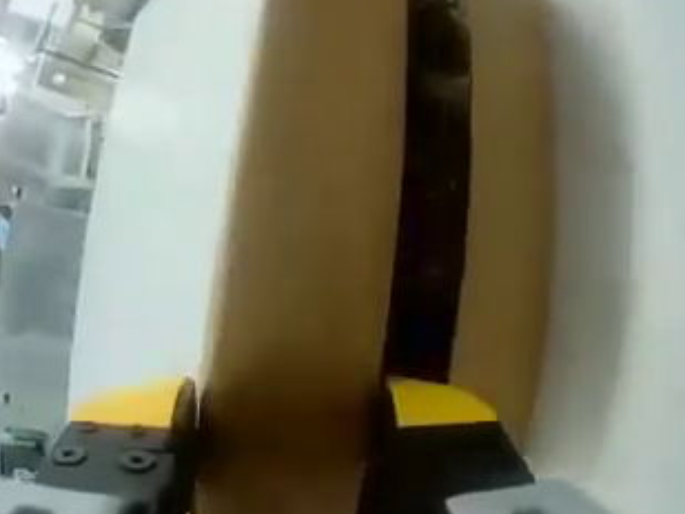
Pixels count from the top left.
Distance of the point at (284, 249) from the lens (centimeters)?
11.0 cm.
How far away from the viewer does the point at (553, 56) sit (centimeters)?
21.8 cm.
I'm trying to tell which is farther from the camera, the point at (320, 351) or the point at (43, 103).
The point at (43, 103).
